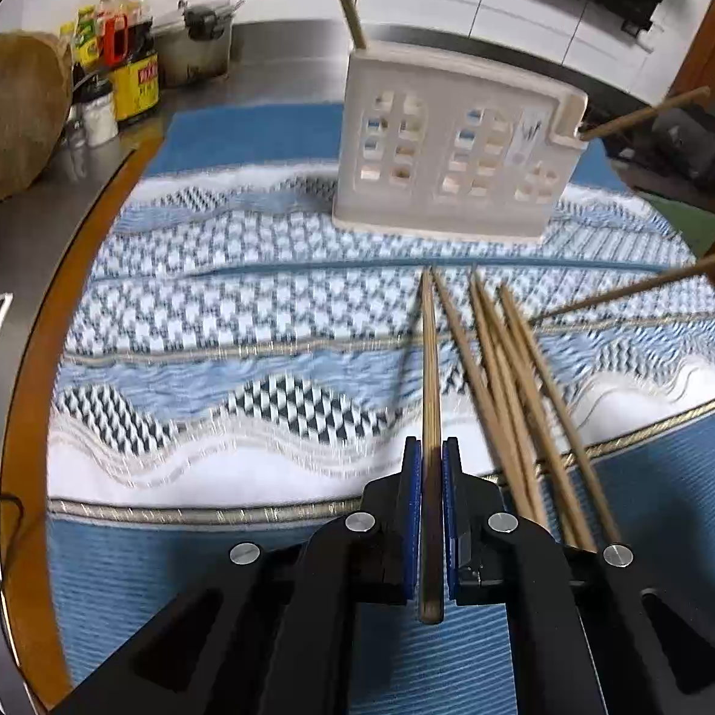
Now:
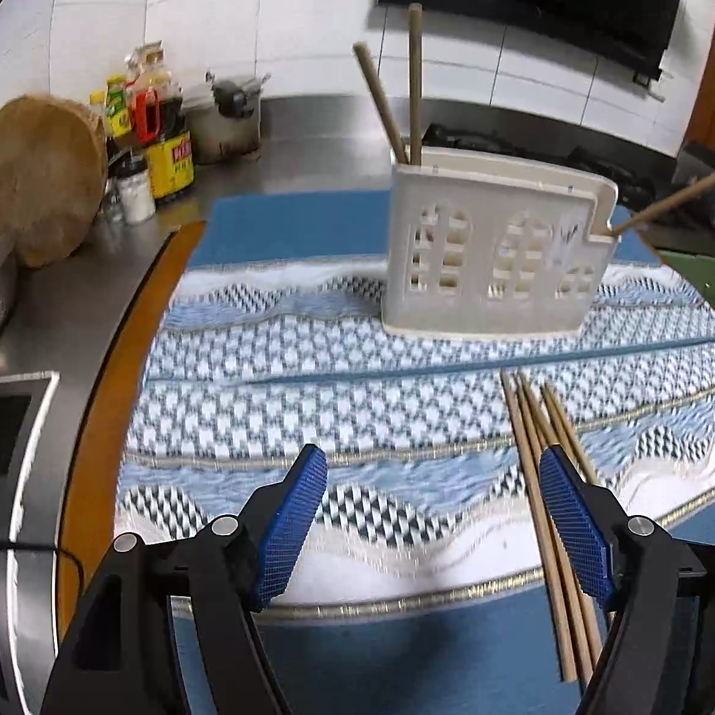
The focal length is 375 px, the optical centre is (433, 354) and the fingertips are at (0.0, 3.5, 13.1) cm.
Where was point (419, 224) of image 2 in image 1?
[372, 110]
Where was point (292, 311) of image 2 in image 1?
[240, 207]
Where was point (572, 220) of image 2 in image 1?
[534, 116]
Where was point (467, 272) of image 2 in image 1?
[421, 163]
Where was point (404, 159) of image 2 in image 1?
[361, 45]
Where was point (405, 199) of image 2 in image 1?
[360, 85]
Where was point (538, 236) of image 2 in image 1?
[498, 129]
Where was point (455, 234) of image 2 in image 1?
[410, 121]
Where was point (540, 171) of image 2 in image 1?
[504, 68]
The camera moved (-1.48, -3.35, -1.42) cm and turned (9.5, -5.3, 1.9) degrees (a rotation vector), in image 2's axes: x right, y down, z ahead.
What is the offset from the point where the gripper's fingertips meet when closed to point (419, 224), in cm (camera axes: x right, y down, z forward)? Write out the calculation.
Match in image 1: (372, 110)
Lens distortion: too large to triangulate
Estimated depth ≈ 24.6 cm
Right of the camera ≈ -1.0 cm
Down from the camera ≈ -8.9 cm
Offset = (right, down, depth) - fingertips = (-1.0, -8.9, 24.6) - (0.0, 3.5, 13.1) = (-1.0, -12.4, 11.5) cm
If I closed now, would that point be between the fingertips? no
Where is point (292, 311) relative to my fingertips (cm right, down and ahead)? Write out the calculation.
Match in image 1: (240, 207)
Lens distortion: too large to triangulate
Estimated depth ≈ 31.5 cm
Right of the camera ≈ -12.5 cm
Down from the camera ≈ -3.8 cm
Offset = (right, down, depth) - fingertips = (-12.5, -3.8, 31.5) - (0.0, 3.5, 13.1) = (-12.5, -7.3, 18.4) cm
If I closed now, would that point be between the fingertips? no
